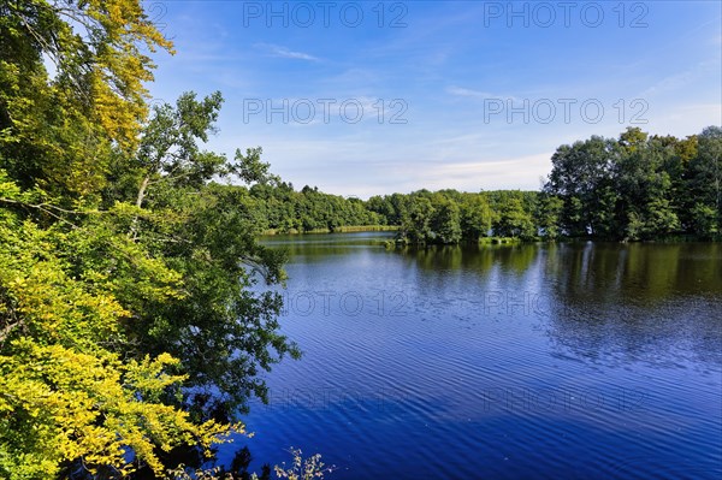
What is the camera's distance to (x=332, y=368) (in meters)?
20.9

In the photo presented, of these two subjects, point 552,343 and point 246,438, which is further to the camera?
point 552,343

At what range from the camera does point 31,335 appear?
7316 millimetres

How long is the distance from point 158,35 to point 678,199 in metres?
89.4

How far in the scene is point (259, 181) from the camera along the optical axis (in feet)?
55.8

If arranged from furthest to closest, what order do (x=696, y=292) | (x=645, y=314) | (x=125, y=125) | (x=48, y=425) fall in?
(x=696, y=292)
(x=645, y=314)
(x=125, y=125)
(x=48, y=425)

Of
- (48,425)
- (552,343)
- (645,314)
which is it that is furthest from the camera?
(645,314)

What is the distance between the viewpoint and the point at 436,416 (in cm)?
1587

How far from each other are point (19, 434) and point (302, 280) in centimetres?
3814

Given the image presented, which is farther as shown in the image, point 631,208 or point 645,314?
point 631,208

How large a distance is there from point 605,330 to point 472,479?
16882 millimetres

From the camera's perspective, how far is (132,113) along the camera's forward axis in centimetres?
1110

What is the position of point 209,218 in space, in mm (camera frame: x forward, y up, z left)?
(14438, 705, 4915)

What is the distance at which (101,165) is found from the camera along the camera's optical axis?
10.5 meters

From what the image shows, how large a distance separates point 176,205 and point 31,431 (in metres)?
10.9

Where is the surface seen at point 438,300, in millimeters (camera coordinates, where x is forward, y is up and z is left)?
(35094, -4759, -6140)

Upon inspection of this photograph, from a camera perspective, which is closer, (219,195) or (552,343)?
(219,195)

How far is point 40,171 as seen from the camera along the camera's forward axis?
9680 millimetres

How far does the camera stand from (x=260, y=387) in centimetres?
1414

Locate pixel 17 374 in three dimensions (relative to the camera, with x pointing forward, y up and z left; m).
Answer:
(5.88, -1.78, 4.55)

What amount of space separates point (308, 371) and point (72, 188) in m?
13.8

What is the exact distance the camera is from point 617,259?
53.8 meters

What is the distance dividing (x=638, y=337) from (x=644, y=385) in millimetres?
6726
